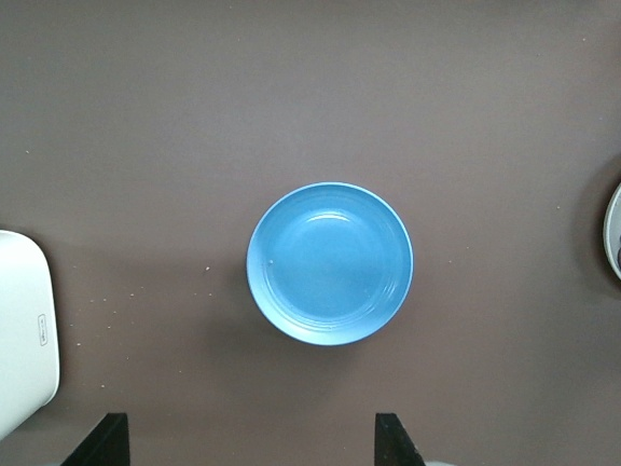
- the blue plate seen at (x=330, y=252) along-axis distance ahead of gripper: 355mm
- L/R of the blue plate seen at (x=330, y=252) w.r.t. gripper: right
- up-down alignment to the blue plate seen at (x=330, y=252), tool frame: up: 44mm
